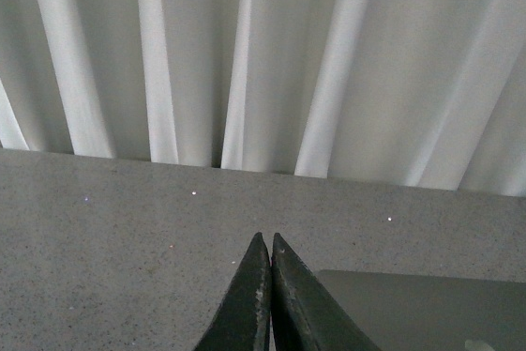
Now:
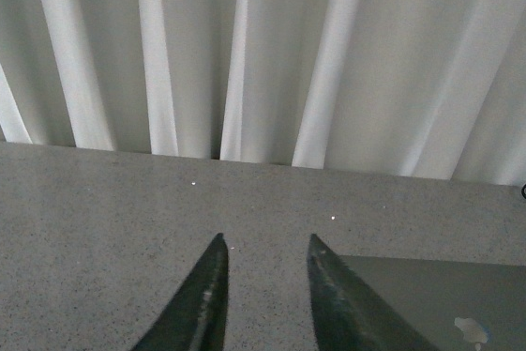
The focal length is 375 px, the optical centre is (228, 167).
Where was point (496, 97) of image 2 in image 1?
[505, 106]
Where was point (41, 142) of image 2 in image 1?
[38, 148]
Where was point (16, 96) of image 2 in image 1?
[13, 101]
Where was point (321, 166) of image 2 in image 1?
[324, 175]
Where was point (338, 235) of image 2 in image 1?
[343, 248]
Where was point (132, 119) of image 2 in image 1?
[131, 126]
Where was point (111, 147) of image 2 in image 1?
[109, 155]
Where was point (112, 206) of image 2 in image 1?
[110, 217]
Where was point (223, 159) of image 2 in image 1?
[224, 167]
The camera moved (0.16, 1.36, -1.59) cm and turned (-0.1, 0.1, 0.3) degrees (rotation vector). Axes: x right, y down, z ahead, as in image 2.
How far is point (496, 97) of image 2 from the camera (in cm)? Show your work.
Match in image 1: (505, 106)
Lens distortion: small
With the camera's turn undone = (505, 106) rotated by (0.1, -0.1, -0.3) degrees = (504, 104)
Shift in x = 504 - 496 = 8 px, too small to triangulate
Estimated depth ≈ 58.3 cm
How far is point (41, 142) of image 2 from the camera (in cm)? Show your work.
Match in image 1: (38, 148)
Lens distortion: small
With the camera's turn undone = (38, 148) rotated by (0.1, -0.1, -0.3) degrees = (37, 148)
Shift in y = 148 - 142 = 6 px, too small to triangulate
Estimated depth ≈ 72.7 cm
